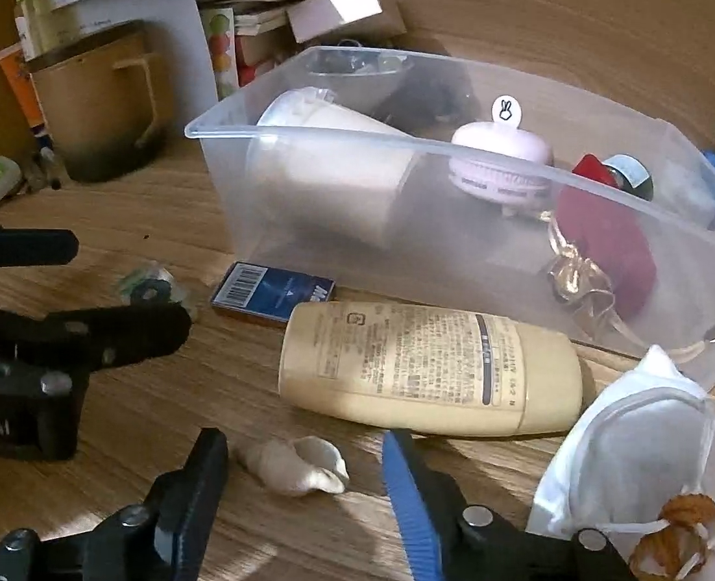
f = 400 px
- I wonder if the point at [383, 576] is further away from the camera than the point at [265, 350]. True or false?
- False.
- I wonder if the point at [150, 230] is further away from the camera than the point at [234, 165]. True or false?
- True.
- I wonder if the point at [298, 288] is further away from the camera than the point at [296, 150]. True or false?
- True.
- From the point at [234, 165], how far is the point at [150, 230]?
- Around 10.2cm.
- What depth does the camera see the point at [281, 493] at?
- Somewhere near 10.7cm.
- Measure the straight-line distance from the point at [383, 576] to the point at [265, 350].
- 9.4cm or so.
